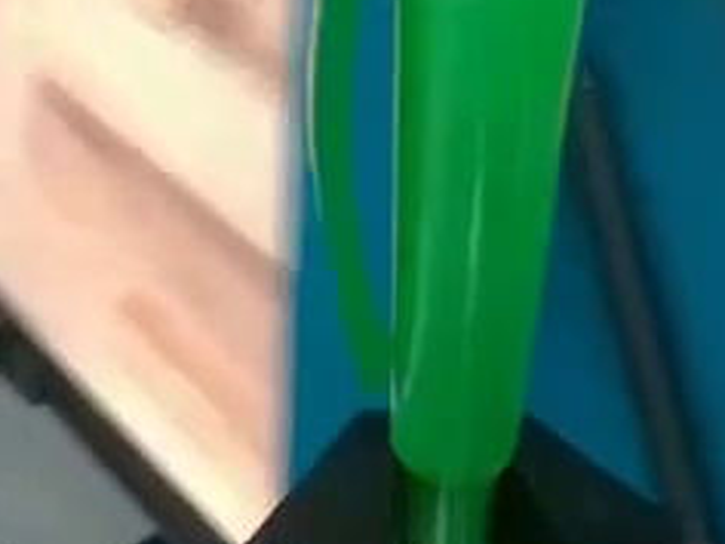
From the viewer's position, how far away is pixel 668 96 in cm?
21.4

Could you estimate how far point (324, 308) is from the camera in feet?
0.951

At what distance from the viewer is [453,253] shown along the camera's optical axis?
3.22 inches

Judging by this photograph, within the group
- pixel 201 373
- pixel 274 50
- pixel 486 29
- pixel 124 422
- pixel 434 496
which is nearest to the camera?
pixel 486 29

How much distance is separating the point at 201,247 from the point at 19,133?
4.13 inches

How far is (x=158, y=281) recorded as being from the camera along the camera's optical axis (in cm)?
33.7

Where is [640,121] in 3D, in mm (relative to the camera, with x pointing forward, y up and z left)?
(219, 33, -61)

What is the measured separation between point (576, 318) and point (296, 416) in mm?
104

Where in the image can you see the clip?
(336, 75)

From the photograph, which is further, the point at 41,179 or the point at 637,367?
the point at 41,179

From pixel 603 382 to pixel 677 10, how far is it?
0.085 metres

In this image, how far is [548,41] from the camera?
72 mm

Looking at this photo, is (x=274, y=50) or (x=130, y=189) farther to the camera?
(x=130, y=189)

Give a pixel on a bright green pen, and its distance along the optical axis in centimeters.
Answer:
(468, 96), 7.4 centimeters

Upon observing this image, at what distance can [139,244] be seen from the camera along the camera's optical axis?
340 mm

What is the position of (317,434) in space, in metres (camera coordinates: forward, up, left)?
(0.301, -0.049, 0.013)

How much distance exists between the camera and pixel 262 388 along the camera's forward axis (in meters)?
0.312

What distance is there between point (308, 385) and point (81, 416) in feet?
0.404

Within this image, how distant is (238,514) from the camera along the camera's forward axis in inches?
12.98
